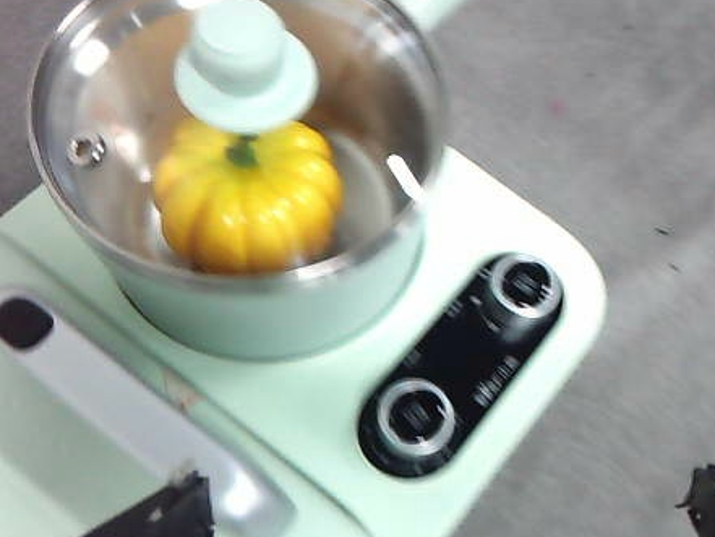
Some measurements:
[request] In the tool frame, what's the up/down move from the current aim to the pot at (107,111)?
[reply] Up by 4.3 cm
